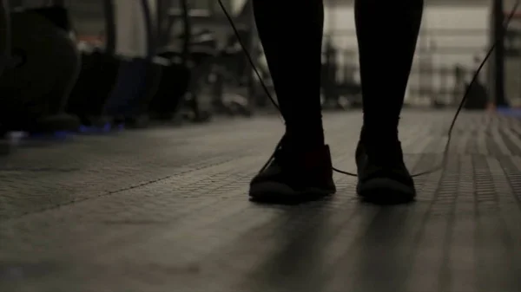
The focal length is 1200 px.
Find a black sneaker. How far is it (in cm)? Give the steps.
Position in the image: (294, 177)
Opposite edges: (250, 188), (332, 166)
Apparent span = √((332 − 250)² + (188 − 166)²) = 85 px
True span ≈ 15.5 cm
Distance = focal length × true span ÷ apparent span = 1200 × 15.5 ÷ 85 = 218.8 cm
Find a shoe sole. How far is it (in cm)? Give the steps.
Position in the image: (285, 193)
Opposite edges: (249, 192), (334, 192)
Apparent span = 334 − 249 = 85 px
True span ≈ 15.5 cm
Distance = focal length × true span ÷ apparent span = 1200 × 15.5 ÷ 85 = 218.8 cm
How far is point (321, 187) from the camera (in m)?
2.262
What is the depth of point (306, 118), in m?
2.191
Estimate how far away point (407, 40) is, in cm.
217.8
